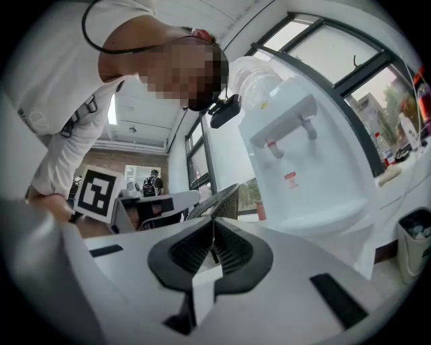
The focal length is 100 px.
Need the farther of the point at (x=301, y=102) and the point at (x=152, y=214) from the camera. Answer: point at (x=301, y=102)
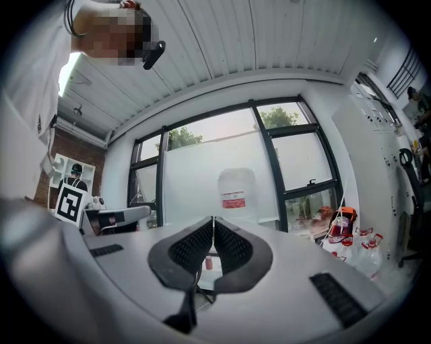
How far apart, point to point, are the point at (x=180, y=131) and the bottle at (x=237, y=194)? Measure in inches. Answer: 65.4
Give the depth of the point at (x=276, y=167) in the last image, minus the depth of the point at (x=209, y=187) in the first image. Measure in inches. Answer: -27.9
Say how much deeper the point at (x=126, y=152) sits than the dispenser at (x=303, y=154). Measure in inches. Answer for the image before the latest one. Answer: 92.7
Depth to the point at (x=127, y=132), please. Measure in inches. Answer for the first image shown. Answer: 92.1
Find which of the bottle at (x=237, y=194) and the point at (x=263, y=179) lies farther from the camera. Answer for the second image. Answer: point at (x=263, y=179)
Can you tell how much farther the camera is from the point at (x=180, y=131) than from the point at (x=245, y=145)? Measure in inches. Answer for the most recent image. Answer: 16.5
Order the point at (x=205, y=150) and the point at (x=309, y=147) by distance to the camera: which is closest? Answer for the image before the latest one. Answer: point at (x=309, y=147)
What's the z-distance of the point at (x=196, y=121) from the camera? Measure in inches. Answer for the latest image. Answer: 67.9
